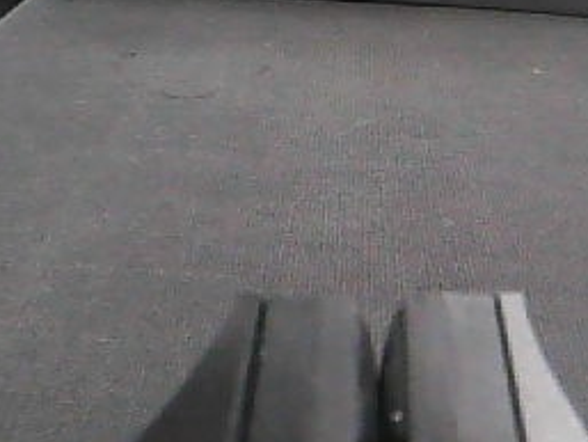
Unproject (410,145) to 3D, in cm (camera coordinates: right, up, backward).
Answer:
(6.6, 4.2, -63.7)

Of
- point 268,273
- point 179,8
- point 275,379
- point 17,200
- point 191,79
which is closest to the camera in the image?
point 275,379

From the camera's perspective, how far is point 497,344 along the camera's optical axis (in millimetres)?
105

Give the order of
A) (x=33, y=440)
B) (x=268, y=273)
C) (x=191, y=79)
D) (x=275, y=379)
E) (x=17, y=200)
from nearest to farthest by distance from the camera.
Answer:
(x=275, y=379), (x=33, y=440), (x=268, y=273), (x=17, y=200), (x=191, y=79)

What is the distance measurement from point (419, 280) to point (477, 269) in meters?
0.03

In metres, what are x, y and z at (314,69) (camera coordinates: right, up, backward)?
(0.013, 0.101, -0.749)

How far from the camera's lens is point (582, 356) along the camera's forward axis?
17.78 inches

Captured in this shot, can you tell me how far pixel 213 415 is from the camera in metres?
0.10

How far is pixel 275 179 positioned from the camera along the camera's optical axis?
58.7 cm

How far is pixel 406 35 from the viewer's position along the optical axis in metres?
0.83

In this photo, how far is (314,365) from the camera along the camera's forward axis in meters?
0.10

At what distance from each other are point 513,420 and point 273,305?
0.03 m

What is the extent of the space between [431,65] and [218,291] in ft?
1.13

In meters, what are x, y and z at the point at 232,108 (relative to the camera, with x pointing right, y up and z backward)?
(-0.038, 0.067, -0.679)

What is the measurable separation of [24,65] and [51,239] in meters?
0.25

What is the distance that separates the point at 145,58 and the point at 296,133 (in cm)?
16.6

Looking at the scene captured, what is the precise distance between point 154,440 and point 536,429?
3.1 centimetres

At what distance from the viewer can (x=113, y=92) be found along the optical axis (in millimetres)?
695

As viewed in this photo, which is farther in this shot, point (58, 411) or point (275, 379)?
point (58, 411)

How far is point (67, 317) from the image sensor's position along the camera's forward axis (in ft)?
1.50

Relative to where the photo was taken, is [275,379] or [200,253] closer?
[275,379]

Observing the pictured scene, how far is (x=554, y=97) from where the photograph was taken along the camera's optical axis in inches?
28.59

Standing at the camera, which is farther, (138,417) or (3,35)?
(3,35)
